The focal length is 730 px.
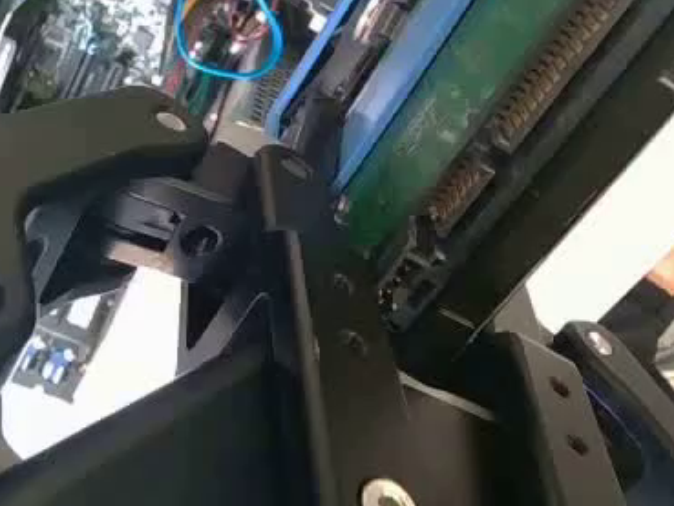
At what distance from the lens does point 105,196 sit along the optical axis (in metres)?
0.105

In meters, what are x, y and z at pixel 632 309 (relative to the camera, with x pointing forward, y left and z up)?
(0.754, -0.307, -0.058)

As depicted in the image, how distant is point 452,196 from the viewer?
111mm

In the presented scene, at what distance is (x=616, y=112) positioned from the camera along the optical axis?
0.312 ft

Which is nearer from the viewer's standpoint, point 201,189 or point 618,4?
point 618,4

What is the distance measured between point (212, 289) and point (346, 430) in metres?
0.053

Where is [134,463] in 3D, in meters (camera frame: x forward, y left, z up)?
(0.066, 0.018, -0.018)

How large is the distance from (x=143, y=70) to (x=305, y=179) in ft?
1.213

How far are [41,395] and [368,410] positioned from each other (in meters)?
0.424

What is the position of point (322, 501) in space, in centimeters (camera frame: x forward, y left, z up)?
(6.4, 0.1, -2.1)

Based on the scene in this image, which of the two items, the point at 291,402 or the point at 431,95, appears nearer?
the point at 291,402

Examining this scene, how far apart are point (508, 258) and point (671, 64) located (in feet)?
0.117

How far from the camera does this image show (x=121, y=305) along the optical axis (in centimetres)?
50.0

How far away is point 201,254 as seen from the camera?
0.117 m

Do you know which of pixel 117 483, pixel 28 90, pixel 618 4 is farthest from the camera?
pixel 28 90

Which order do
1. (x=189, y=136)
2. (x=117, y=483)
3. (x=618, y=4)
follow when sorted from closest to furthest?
(x=117, y=483) → (x=618, y=4) → (x=189, y=136)

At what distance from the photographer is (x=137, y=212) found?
108 mm

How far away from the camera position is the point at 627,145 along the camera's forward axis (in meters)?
0.097

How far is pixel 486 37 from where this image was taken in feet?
0.366

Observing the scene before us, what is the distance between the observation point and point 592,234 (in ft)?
1.794

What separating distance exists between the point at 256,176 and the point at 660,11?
0.199 ft

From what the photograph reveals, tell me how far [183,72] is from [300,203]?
1.001 feet

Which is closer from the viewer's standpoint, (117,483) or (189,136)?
(117,483)
